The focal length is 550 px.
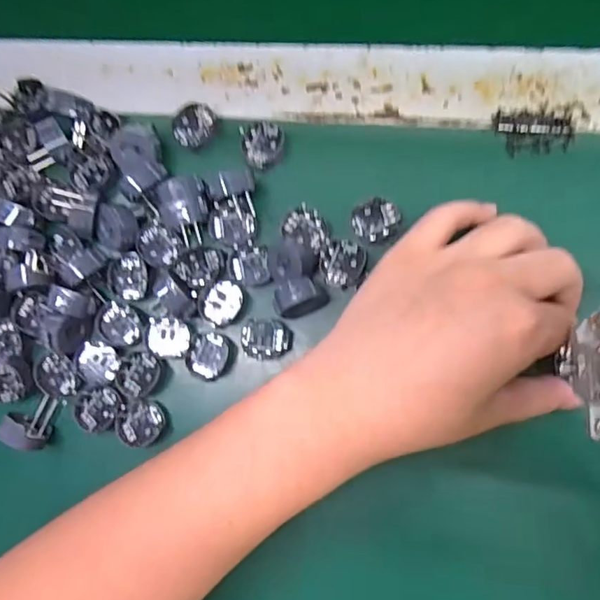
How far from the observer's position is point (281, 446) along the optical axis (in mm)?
237

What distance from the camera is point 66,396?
1.110ft

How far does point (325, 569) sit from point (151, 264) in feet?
0.682

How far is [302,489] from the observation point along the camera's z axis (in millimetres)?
242

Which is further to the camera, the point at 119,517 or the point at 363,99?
the point at 363,99

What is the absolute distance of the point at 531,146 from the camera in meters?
0.321

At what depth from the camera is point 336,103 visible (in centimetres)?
34.1

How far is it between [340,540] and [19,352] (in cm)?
22.7

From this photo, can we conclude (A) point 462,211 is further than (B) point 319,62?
No

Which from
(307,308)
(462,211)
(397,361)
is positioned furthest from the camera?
(307,308)

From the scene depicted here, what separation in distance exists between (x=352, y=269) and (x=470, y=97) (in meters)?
0.125

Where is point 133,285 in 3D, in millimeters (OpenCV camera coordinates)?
(-102, -9, 337)

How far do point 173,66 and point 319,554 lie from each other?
31.5 centimetres

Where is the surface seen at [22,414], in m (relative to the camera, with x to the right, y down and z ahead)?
(-0.170, 0.070, 0.336)

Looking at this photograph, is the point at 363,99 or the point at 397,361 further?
the point at 363,99

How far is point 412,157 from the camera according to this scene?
1.099ft

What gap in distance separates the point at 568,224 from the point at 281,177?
0.569 ft

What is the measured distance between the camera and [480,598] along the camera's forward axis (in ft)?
1.059

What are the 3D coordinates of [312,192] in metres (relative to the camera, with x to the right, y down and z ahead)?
(0.008, -0.067, 0.343)

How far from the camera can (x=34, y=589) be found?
0.250m

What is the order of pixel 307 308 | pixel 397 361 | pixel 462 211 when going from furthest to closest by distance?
pixel 307 308, pixel 462 211, pixel 397 361

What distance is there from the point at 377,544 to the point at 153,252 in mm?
223

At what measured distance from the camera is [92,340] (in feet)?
1.100
